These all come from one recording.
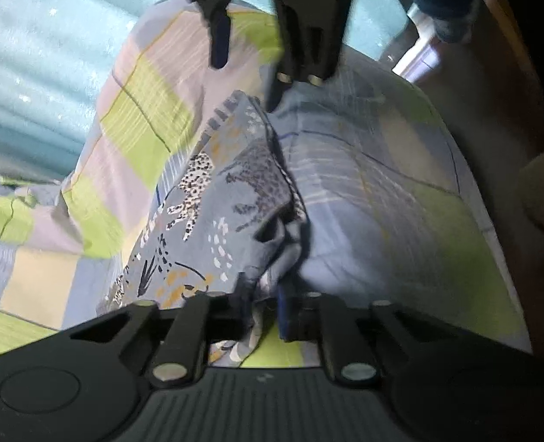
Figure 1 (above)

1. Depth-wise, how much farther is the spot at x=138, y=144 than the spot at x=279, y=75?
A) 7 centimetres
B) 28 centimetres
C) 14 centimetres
B
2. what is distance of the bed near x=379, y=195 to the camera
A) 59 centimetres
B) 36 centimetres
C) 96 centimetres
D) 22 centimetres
D
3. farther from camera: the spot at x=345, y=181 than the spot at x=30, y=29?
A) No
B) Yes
A
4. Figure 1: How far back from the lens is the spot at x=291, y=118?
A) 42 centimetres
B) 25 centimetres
B
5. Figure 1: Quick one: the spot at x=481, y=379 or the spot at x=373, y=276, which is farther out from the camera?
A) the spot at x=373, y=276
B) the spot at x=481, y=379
A
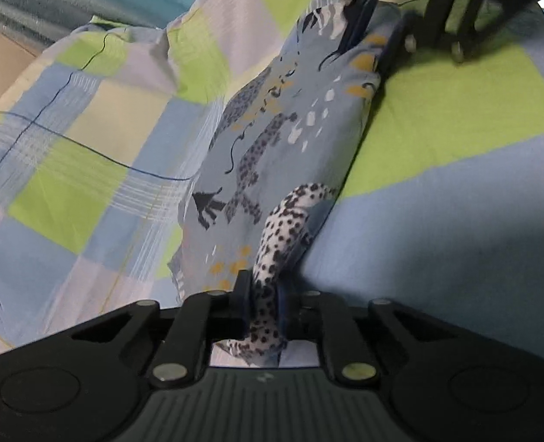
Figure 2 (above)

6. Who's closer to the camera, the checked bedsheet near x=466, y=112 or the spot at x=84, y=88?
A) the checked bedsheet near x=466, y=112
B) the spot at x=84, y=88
A
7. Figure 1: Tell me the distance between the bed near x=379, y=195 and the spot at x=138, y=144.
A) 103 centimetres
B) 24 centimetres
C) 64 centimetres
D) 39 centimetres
D
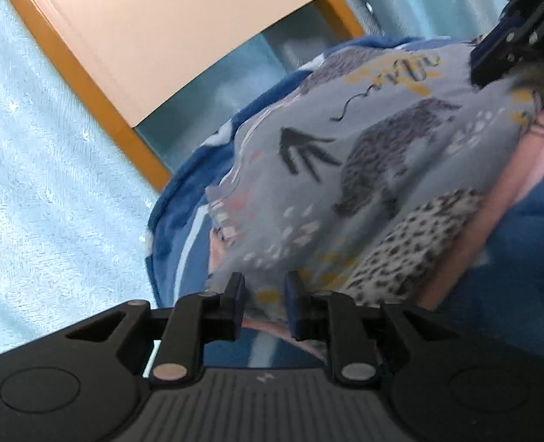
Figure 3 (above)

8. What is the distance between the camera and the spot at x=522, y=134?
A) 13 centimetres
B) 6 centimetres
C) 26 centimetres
A
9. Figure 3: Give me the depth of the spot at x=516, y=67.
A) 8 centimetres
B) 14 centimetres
B
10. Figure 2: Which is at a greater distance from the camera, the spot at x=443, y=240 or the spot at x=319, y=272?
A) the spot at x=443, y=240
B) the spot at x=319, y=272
B
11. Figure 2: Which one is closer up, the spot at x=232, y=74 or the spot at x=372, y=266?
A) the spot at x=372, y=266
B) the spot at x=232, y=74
A
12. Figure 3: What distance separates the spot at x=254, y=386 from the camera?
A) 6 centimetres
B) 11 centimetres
A
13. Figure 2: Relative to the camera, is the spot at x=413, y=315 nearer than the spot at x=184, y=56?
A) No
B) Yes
B
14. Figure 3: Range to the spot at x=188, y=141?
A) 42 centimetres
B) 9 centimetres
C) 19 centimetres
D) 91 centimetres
A
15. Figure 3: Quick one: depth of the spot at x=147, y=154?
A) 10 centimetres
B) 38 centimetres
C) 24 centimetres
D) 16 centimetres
B
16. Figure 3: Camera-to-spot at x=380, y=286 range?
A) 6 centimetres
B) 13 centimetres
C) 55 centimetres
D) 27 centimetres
B
